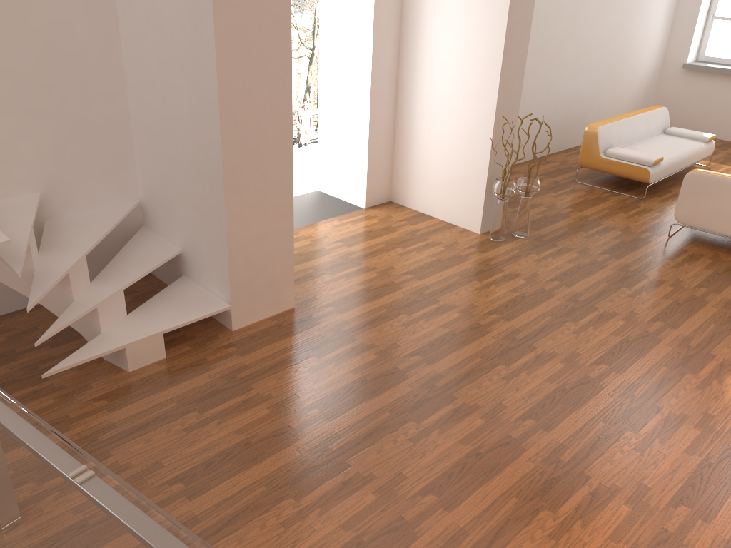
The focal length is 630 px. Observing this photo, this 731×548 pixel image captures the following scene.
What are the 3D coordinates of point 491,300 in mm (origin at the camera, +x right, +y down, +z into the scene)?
(905, 192, 4548)

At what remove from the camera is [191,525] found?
264 cm

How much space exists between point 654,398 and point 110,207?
12.0ft

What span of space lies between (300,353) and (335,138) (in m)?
2.99

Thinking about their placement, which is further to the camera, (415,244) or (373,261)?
(415,244)

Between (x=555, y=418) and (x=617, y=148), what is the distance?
4.57m

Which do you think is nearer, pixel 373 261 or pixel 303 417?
pixel 303 417

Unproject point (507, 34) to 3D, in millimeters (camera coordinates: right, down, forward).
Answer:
(1111, -1878, 4964)

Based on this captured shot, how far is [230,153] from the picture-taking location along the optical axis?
141 inches

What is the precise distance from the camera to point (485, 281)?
15.8 ft

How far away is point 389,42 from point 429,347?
9.98ft

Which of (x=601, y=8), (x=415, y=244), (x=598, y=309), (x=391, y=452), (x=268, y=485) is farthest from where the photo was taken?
(x=601, y=8)

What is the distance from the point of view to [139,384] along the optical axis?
349 centimetres

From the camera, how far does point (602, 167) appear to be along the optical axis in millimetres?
6954

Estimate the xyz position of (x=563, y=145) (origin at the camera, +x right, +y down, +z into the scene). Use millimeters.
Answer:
(2652, -1725, 8476)

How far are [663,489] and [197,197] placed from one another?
2978 millimetres

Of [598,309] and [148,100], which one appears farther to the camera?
[598,309]

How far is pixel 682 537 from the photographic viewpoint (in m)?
2.69

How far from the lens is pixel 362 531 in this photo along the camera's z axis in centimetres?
265

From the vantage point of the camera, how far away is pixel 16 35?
3622mm

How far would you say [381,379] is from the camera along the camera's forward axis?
11.9ft

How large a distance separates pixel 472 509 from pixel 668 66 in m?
9.13

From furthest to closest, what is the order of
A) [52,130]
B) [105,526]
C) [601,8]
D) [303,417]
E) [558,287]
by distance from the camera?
1. [601,8]
2. [558,287]
3. [52,130]
4. [303,417]
5. [105,526]
